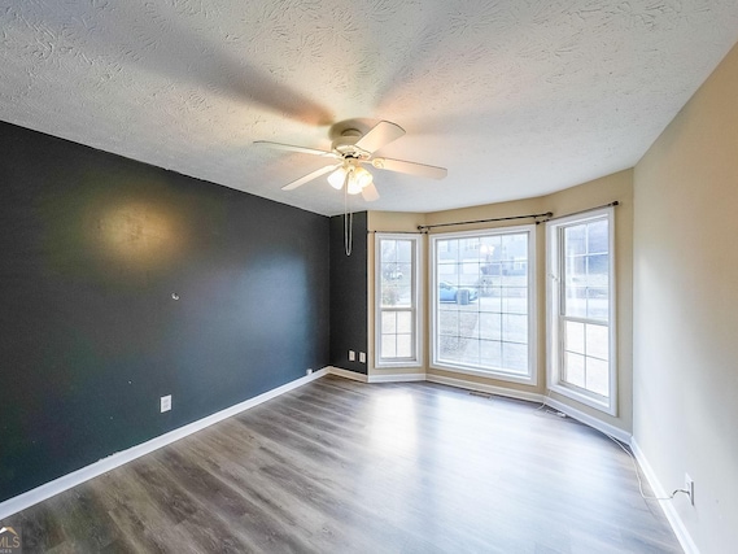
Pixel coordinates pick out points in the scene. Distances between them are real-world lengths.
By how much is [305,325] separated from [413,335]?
4.79 ft

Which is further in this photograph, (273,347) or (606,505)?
(273,347)

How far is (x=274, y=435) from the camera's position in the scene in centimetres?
258

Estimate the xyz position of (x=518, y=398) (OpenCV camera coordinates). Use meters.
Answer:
(1.67, 1.38, 3.49)

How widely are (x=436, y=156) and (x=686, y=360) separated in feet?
6.10

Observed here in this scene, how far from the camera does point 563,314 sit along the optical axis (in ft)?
10.6

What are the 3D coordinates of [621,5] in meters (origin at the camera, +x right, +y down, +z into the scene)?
(0.83, -0.90, 1.04)

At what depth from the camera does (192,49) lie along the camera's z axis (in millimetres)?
1160

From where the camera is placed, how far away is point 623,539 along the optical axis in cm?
165

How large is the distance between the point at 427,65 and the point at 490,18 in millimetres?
280

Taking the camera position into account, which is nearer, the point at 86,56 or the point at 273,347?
the point at 86,56

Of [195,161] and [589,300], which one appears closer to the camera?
[195,161]

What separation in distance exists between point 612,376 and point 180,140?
3.86 metres

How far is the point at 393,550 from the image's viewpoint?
1.51 meters

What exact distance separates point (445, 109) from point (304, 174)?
138 centimetres

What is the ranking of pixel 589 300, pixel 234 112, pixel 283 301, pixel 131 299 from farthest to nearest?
1. pixel 283 301
2. pixel 589 300
3. pixel 131 299
4. pixel 234 112

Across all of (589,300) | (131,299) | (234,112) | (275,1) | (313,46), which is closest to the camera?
(275,1)

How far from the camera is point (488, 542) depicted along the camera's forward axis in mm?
1581

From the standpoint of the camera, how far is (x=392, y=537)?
1.59 m

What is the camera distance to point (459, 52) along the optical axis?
1215 mm

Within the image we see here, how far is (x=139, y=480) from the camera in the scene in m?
1.95

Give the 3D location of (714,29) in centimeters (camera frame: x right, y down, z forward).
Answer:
(124, -89, 115)

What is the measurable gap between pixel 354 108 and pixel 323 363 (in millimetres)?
3449
